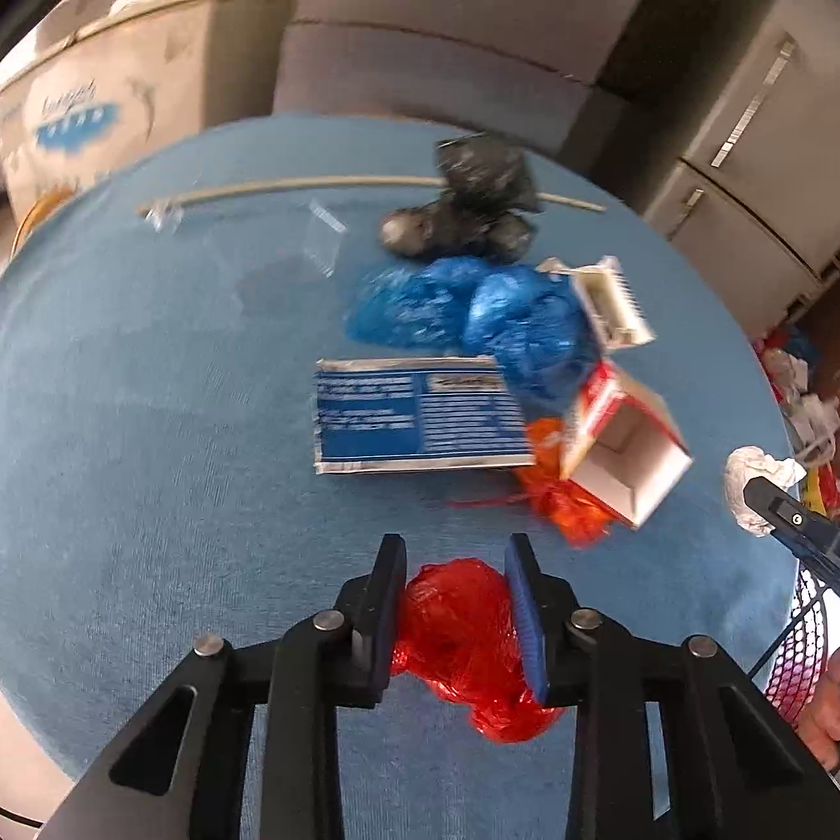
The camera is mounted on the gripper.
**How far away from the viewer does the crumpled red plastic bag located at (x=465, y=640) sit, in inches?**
approx. 3.9 in

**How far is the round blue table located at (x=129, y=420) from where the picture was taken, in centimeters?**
approx. 15.5 cm

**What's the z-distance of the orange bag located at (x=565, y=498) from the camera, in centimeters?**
approx. 17.8 cm

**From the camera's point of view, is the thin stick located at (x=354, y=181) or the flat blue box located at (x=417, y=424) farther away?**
the thin stick

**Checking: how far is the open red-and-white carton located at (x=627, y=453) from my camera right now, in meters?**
approx. 0.173 m

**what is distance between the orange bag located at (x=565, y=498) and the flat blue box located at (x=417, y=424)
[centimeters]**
approx. 7.7 cm

